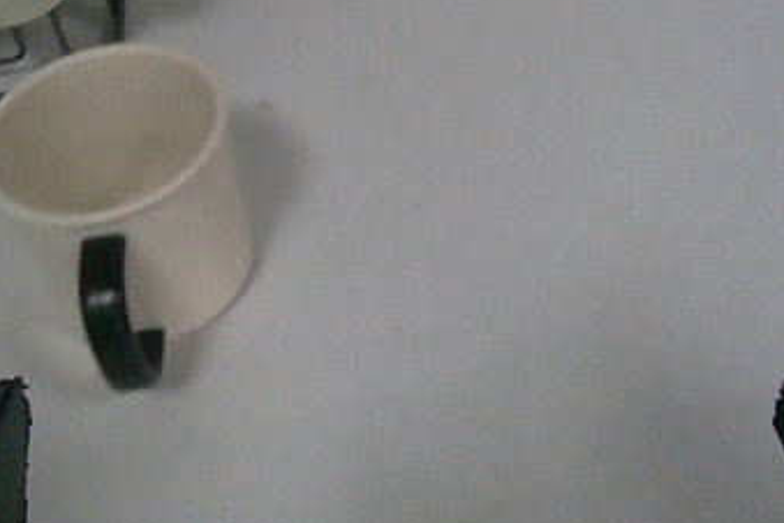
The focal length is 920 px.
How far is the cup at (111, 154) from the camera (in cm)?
37.4
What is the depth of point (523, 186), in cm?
42.3
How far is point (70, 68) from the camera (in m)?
0.366
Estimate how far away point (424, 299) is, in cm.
38.6
